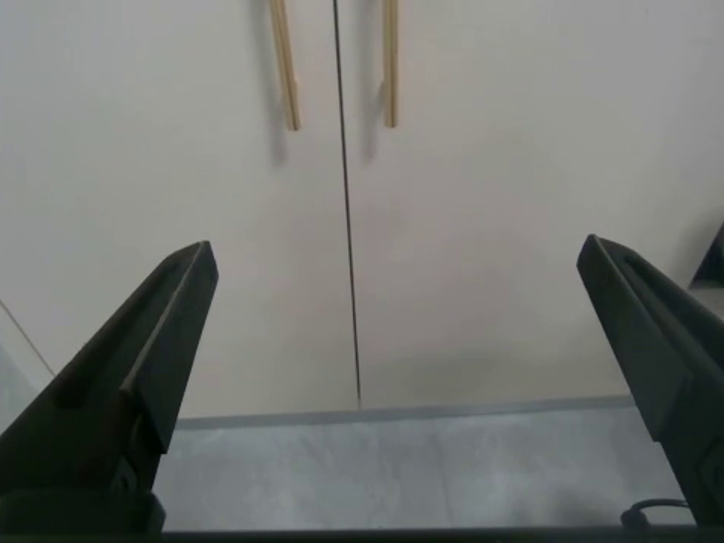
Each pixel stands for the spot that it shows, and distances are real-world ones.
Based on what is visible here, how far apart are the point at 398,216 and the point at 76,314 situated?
37.8 cm

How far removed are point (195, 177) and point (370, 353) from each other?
0.297 metres

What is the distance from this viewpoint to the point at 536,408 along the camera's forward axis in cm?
79.7

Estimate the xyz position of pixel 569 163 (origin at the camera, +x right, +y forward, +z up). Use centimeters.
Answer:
(18.6, 44.0, 9.7)

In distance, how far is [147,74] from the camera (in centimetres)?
37.6

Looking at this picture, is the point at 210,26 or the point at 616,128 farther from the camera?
the point at 616,128

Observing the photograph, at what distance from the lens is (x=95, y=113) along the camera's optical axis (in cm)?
39.5

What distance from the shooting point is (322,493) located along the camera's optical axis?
721mm

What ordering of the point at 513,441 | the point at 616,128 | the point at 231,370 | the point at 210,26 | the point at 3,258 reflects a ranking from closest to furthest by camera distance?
the point at 210,26 < the point at 616,128 < the point at 3,258 < the point at 231,370 < the point at 513,441

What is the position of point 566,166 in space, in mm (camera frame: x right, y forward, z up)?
(184, 443, 95)

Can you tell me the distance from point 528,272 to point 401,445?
380 mm

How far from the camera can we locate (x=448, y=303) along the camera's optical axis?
1.817ft

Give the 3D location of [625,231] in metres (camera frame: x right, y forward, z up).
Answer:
(0.267, 0.497, 0.041)

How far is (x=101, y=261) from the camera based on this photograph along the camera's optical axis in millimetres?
498

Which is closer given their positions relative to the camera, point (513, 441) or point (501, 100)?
point (501, 100)

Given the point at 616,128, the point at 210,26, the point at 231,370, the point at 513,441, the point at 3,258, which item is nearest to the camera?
the point at 210,26

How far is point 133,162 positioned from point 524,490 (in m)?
0.669

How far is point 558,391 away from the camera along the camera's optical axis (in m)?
0.680

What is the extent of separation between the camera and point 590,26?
1.195 ft

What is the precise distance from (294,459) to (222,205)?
1.521ft

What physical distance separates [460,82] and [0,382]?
0.622 meters

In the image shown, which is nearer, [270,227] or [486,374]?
[270,227]

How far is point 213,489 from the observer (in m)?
0.730
